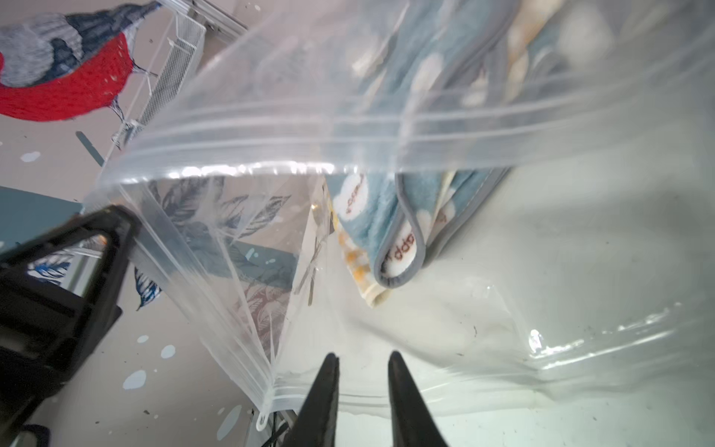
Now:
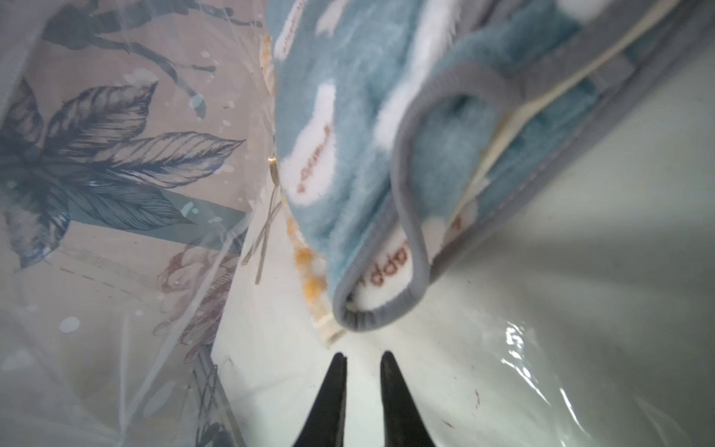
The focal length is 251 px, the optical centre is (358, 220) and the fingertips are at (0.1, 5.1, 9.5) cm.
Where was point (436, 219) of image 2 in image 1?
[424, 212]
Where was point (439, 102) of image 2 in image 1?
[414, 151]
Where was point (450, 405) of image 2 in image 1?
[459, 341]
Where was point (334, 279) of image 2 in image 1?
[373, 257]
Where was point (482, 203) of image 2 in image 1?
[456, 204]
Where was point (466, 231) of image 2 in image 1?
[450, 222]
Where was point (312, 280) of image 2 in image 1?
[359, 268]
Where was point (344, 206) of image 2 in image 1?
[375, 213]
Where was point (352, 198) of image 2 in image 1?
[379, 208]
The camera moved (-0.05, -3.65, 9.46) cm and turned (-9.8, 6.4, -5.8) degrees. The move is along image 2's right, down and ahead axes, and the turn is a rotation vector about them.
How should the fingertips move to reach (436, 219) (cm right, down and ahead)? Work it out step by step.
Match in image 1: (424, 212)
Lens distortion: small
Without the rotation = (424, 212) rotated by (9.8, -6.4, 5.8) degrees = (398, 174)
Parallax in y = 174 − 219 = -45 px
Pixels from centre = 174 − 220 = -46 px
Depth = (focal length × move down − pixels from centre × move ahead) / parallax = (251 × (-3.65) − (-46) × 9.46) / (-45) = (-916.15 − (-435.16)) / (-45) = -480.99 / (-45) = 10.7 cm
Right of the camera = (x − centre x) × depth / focal length = (436 − 358) × 10.7 / 251 = 3.3 cm
Down from the camera = (y − centre y) × depth / focal length = (219 − 220) × 10.7 / 251 = 0.0 cm
Offset = (right, down, depth) − fingertips = (3.3, 0.0, 10.7) − (0.1, 5.1, 9.5) = (3.2, -5.1, 1.2) cm
Between the fingers? no
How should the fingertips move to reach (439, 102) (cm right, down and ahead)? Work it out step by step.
Match in image 1: (414, 151)
Lens distortion: small
Without the rotation = (414, 151) rotated by (9.8, -6.4, 5.8) degrees = (397, 109)
Parallax in x = 397 − 439 = -42 px
Pixels from centre = 397 − 358 = 39 px
Depth = (focal length × move right − pixels from centre × move ahead) / parallax = (251 × (-0.05) − 39 × 9.46) / (-42) = (-12.55 − 368.94) / (-42) = -381.49 / (-42) = 9.1 cm
Right of the camera ≈ 2.9 cm
Down from the camera ≈ -4.0 cm
Offset = (right, down, depth) − fingertips = (2.9, -4.0, 9.1) − (0.1, 5.1, 9.5) = (2.8, -9.1, -0.4) cm
Between the fingers? no
